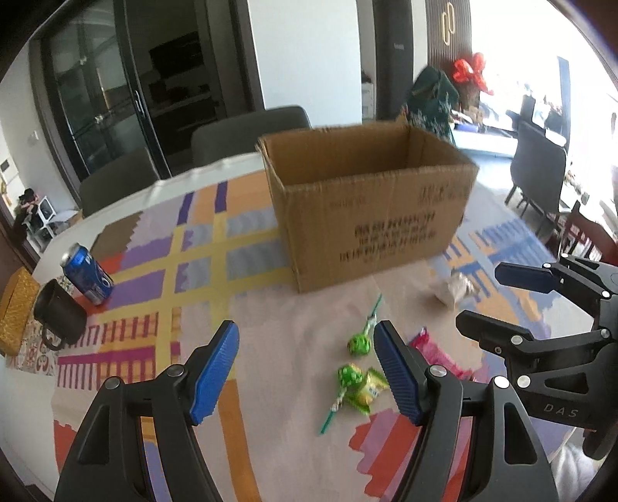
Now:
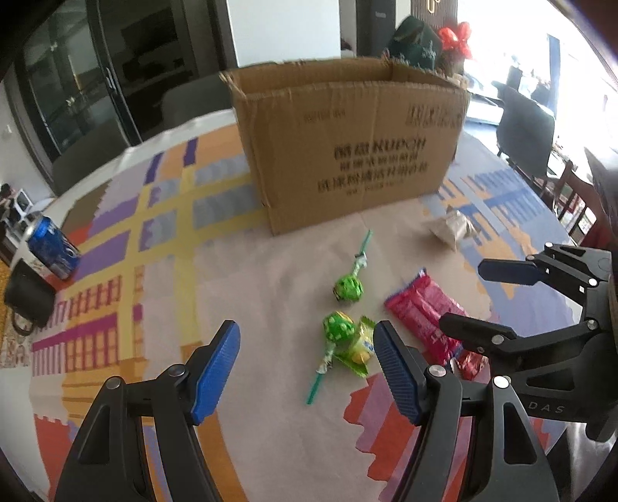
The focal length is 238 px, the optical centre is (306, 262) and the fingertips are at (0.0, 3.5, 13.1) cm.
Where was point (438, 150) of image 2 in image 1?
[446, 219]
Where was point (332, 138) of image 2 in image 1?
[354, 220]
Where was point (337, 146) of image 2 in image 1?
[358, 226]
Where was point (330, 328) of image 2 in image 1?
[343, 376]
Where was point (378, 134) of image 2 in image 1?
[393, 214]
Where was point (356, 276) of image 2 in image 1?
[367, 335]
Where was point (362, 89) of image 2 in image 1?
[381, 180]
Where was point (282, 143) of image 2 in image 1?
[312, 227]
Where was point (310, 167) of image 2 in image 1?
[334, 243]
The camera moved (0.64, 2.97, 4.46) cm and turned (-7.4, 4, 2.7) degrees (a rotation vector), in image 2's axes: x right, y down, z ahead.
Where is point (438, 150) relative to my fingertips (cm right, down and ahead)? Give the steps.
In image 1: (446, 219)
Lens distortion: too large to triangulate
Estimated depth: about 20.8 cm
Right of the camera: about 14.3 cm
Down from the camera: about -12.2 cm
Offset = (right, down, depth) - fingertips = (14.3, -12.2, 20.8) - (0.0, 3.5, 13.1) = (14.3, -15.7, 7.7) cm
Is that point where the fingertips would close? no
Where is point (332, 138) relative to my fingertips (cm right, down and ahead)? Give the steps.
In image 1: (354, 220)
Lens distortion: too large to triangulate
Estimated depth: about 16.9 cm
Right of the camera: about 2.1 cm
Down from the camera: about -9.8 cm
Offset = (right, down, depth) - fingertips = (2.1, -9.8, 16.9) - (0.0, 3.5, 13.1) = (2.1, -13.3, 3.8) cm
Is that point where the fingertips would close? no
